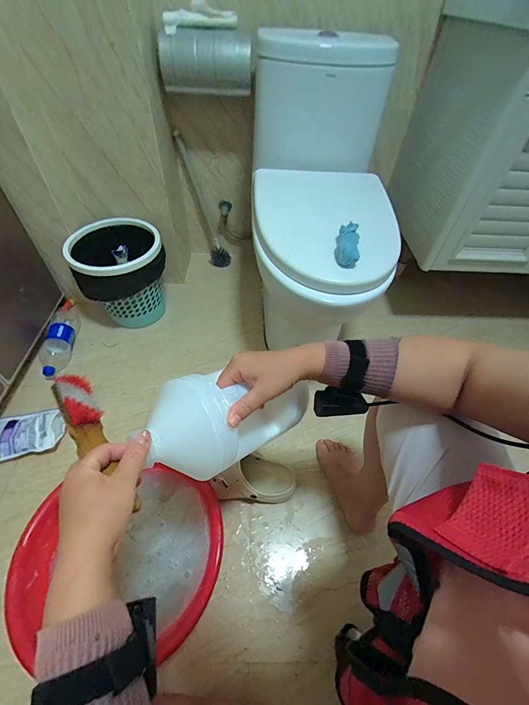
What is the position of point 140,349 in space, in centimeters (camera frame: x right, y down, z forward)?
(-40.5, -1.0, 100.3)

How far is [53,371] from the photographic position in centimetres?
88.4

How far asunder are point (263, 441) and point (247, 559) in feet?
1.258

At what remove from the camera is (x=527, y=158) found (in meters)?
0.678

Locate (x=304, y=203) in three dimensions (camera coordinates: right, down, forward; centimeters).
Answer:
(11.4, -42.4, 87.2)

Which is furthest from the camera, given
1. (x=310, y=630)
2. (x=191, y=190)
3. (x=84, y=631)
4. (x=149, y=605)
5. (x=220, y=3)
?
(x=191, y=190)

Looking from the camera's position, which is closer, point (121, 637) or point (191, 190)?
point (121, 637)

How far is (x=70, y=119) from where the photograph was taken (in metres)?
0.798

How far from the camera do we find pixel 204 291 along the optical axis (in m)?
1.193

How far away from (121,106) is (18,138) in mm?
253

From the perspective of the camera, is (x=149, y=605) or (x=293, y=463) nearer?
(x=149, y=605)

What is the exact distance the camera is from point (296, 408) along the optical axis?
1.537 feet

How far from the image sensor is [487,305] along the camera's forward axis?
109.4 centimetres

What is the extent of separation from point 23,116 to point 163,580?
1046 millimetres

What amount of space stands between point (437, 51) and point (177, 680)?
1.554 m

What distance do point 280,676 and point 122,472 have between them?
55.7 cm

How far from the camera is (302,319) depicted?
2.585 ft

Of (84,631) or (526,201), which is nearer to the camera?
(84,631)

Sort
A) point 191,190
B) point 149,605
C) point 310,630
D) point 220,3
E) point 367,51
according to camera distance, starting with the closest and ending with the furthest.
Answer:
point 149,605
point 310,630
point 367,51
point 220,3
point 191,190

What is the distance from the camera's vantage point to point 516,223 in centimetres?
80.2

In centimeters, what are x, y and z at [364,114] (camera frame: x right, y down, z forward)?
(26.4, -63.0, 81.5)

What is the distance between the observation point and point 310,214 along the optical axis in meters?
0.879

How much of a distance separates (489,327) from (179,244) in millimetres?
1169
